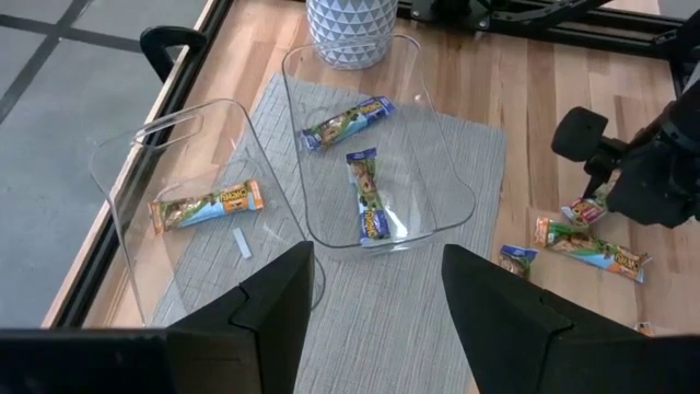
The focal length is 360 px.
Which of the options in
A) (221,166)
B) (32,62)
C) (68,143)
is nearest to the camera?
(221,166)

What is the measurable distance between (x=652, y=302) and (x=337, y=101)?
1.574ft

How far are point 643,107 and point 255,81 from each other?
600 mm

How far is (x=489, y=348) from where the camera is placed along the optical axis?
7.8 cm

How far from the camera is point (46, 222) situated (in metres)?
1.365

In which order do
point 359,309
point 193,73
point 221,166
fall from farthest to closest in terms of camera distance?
point 193,73 → point 221,166 → point 359,309

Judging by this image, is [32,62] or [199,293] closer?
[199,293]

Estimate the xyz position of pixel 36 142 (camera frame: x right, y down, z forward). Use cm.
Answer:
(-135.4, -24.6, 150.2)

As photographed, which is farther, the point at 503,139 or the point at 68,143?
the point at 68,143

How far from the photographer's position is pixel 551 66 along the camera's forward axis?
22.40 inches

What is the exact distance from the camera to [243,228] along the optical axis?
0.446 meters

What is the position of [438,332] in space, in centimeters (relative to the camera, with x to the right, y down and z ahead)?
(9.7, 15.0, 40.2)

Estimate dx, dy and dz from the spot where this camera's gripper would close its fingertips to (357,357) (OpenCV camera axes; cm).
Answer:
(-0.5, 15.4, 28.0)

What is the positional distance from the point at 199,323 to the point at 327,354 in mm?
361

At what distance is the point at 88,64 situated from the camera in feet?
5.546

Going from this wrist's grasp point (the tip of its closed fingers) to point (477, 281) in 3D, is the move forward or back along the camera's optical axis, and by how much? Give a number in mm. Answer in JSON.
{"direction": "back", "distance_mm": 28}

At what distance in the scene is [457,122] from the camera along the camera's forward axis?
1.698 feet

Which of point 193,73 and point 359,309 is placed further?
point 193,73

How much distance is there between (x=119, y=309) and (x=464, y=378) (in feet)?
1.296

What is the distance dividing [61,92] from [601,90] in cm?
205.8

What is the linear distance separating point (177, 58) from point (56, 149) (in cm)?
135.1

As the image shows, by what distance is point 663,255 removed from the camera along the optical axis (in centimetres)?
44.4

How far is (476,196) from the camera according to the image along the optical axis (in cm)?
47.1

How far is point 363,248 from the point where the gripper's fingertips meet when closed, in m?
0.332

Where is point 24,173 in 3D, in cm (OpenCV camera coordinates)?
(-134.9, -11.1, 144.3)

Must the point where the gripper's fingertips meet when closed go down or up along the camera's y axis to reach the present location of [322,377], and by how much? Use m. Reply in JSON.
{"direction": "down", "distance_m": 0.172}

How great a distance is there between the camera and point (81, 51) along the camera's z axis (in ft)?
5.637
